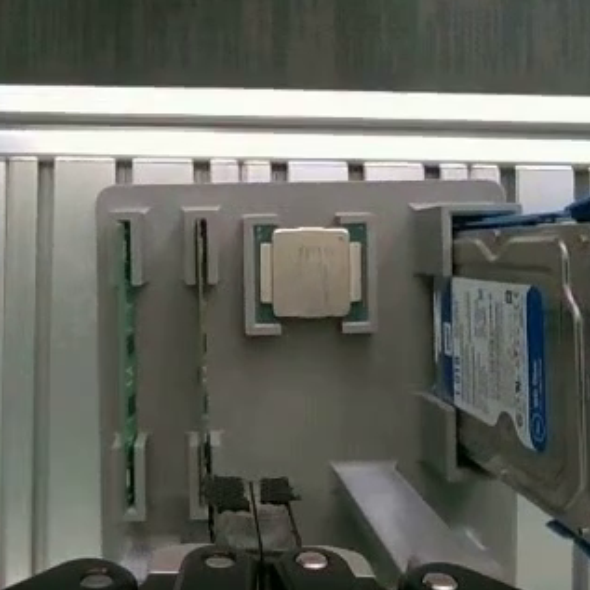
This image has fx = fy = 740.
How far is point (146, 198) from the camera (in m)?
0.370
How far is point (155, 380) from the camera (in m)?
0.365
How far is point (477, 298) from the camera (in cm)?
30.9
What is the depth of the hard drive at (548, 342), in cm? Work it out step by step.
True size ~ 10.0 cm
Opposite edges: (545, 224), (554, 518)
Size in the image = sqrt((554 - 545)**2 + (518 - 224)**2) = 294 px
Distance from the camera = focal length * true size / size in the image = 740 * 10.0 / 294 = 25.2 cm
